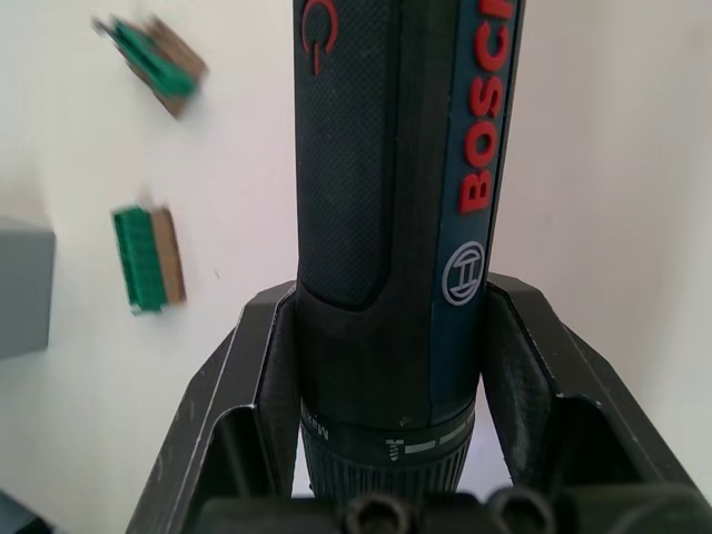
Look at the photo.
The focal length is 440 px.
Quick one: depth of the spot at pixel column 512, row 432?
74 mm.
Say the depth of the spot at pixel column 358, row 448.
82 mm.
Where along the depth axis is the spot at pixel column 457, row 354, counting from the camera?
78 mm.
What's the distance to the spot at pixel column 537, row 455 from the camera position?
65 mm.
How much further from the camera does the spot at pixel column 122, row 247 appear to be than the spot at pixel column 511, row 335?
111 mm.
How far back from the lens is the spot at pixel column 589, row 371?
64 mm.
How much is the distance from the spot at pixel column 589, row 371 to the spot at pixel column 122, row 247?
181 mm.
